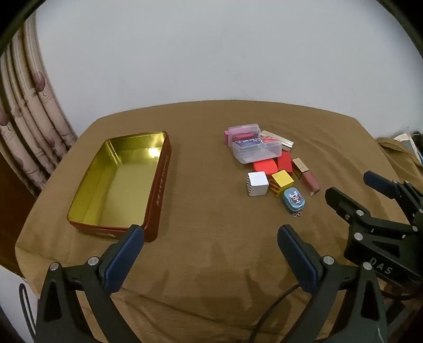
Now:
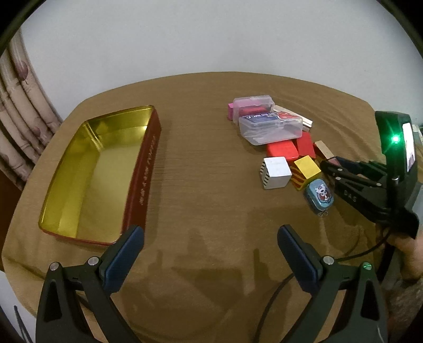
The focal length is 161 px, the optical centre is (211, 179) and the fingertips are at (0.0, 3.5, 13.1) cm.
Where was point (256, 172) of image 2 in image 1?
[244, 184]
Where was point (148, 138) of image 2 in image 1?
[163, 157]
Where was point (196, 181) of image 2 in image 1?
[199, 191]
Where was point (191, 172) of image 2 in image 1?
[195, 184]
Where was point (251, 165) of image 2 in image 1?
[240, 179]
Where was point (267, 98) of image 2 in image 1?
[255, 126]
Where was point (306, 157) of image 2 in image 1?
[282, 171]
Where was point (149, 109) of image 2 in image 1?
[162, 134]
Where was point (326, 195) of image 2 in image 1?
[298, 199]
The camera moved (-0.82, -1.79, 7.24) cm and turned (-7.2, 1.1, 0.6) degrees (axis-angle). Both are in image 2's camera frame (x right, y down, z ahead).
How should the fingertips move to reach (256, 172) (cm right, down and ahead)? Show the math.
Same point in image 1: (244, 184)
Lens distortion: too large to triangulate
Depth by eye ≈ 21.2 cm
Right of the camera ≈ 6.1 cm
Down from the camera ≈ -0.9 cm
Offset = (right, down, depth) - fingertips = (6.1, -0.9, 21.2) - (0.0, 3.5, 13.1) = (6.1, -4.4, 8.1) cm
Would closing now pinch that exact spot? no
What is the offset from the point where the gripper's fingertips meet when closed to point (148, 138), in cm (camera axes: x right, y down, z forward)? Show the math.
Same point in image 1: (163, 157)
Lens distortion: too large to triangulate
Depth by eye ≈ 21.4 cm
Right of the camera ≈ -9.1 cm
Down from the camera ≈ -5.9 cm
Offset = (right, down, depth) - fingertips = (-9.1, -5.9, 21.4) - (0.0, 3.5, 13.1) = (-9.1, -9.4, 8.3) cm
Would closing now pinch that exact spot? no
